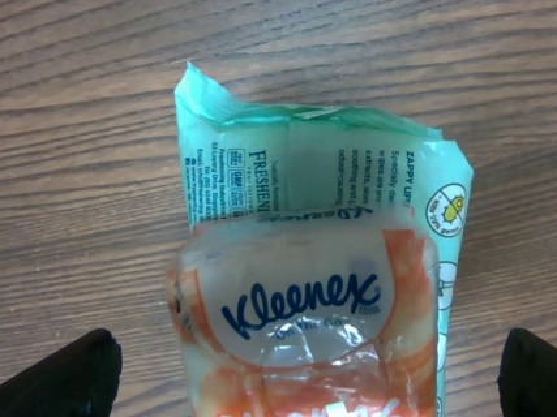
The range from the camera to the Kleenex tissue pack seen at (315,296) is 8.0 centimetres.
In this image, the depth of pixel (497,97) is roughly 19.6 centimetres.
The image puts pixel (544,69) at a depth of 19.2 centimetres.
Pixel (52,130) sits 21.2 centimetres from the camera.
Comparing how far pixel (176,54) and pixel (449,205) are from the camera, the nearer is pixel (449,205).
In this photo, of pixel (63,319) and pixel (260,137), the one closer to the camera is pixel (260,137).
